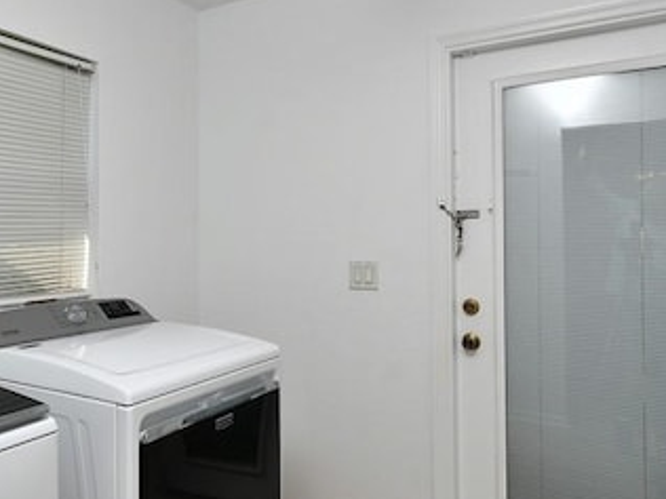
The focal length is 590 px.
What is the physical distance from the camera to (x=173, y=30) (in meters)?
2.66

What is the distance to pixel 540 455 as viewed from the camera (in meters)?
2.35

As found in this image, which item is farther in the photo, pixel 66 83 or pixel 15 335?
pixel 66 83

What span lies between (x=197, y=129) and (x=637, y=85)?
1.80 meters

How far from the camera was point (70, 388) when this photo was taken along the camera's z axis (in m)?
1.36

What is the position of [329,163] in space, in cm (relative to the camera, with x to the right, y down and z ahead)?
(-3, -37, 257)

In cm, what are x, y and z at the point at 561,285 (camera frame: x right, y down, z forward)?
(80, 13, 231)

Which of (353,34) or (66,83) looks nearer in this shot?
(66,83)

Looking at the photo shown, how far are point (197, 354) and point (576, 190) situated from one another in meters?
1.49

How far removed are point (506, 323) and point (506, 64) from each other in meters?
0.98

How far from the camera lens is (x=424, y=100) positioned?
95.1 inches

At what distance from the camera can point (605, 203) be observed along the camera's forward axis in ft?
7.40

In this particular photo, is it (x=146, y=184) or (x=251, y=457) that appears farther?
(x=146, y=184)

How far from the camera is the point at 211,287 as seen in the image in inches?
110

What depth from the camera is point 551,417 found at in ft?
7.66

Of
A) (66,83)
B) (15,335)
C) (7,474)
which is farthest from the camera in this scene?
(66,83)

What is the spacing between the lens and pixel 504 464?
7.80ft

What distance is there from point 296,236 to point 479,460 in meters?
1.15

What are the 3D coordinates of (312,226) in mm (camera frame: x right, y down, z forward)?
(-106, -104, 2607)

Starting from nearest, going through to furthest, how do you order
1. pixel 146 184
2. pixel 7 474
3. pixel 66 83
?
pixel 7 474 < pixel 66 83 < pixel 146 184

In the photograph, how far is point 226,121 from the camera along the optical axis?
109 inches

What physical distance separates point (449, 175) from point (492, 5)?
2.12 ft

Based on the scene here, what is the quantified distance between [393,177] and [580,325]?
86 centimetres
